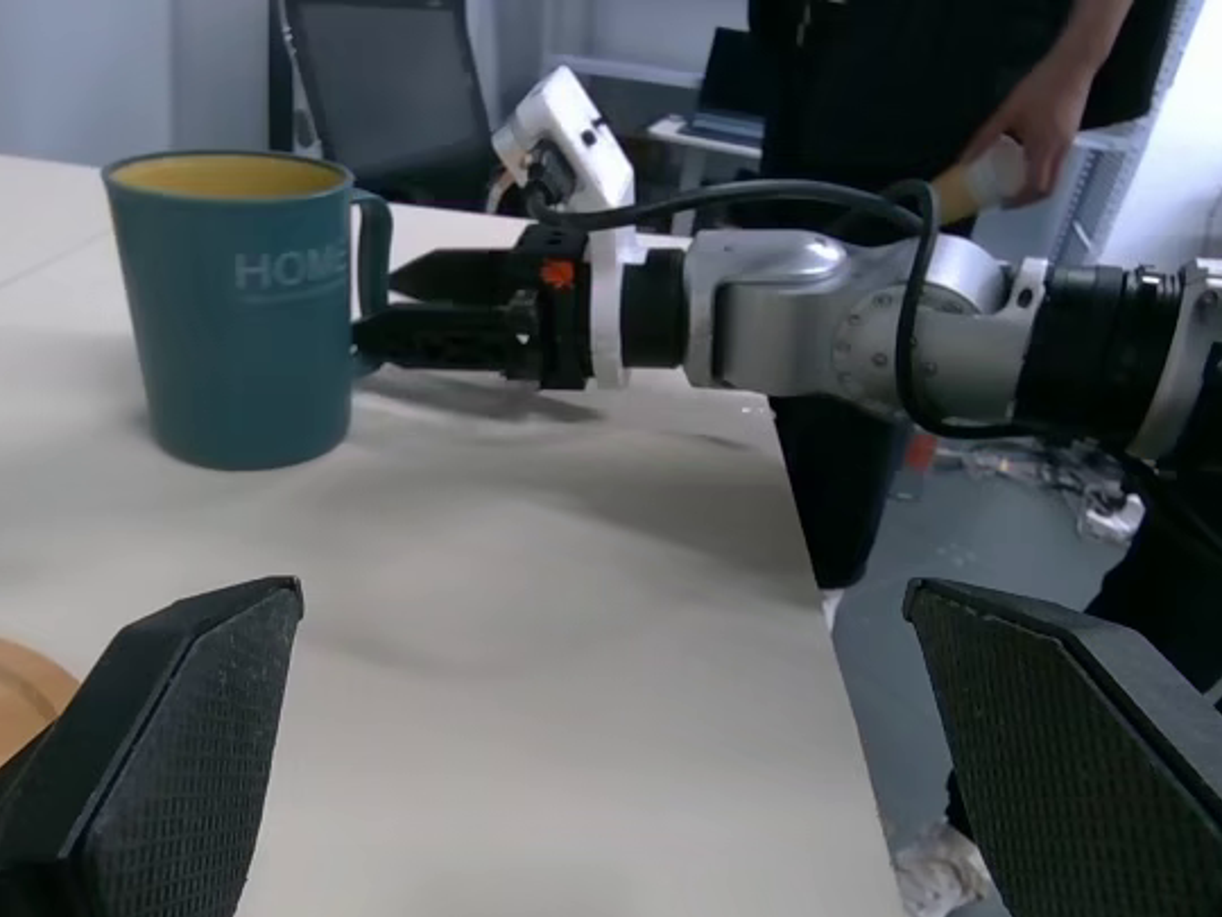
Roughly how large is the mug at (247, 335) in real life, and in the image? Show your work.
Actual span ≈ 12.0 cm
Edge pixels: (247, 152), (247, 467)
Apparent span = 467 - 152 = 315 px
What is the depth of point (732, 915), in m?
0.197
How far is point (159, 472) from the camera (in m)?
0.326
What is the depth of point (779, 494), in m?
0.357
